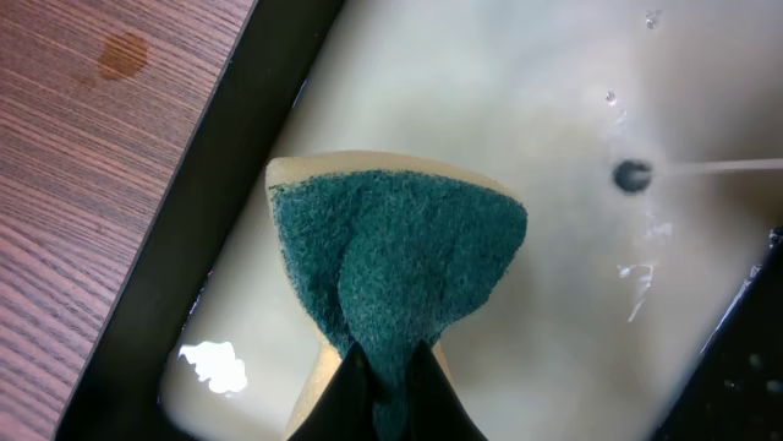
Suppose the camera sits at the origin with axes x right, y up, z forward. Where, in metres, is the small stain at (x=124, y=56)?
(-0.097, 0.060, 0.143)

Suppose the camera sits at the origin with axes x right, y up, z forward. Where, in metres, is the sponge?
(0.002, -0.003, 0.089)

